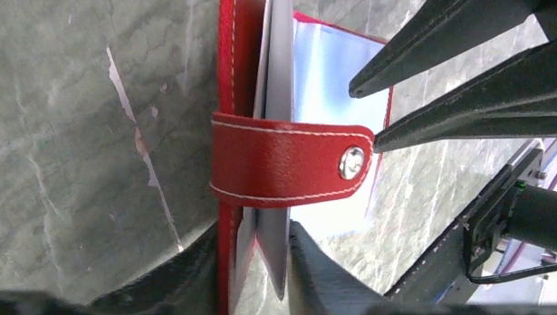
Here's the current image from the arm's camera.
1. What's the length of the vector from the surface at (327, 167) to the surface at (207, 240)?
43 mm
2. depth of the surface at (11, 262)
116 mm
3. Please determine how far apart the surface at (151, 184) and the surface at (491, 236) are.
380 mm
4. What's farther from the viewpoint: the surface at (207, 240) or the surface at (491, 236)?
the surface at (491, 236)
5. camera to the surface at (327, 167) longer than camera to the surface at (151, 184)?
no
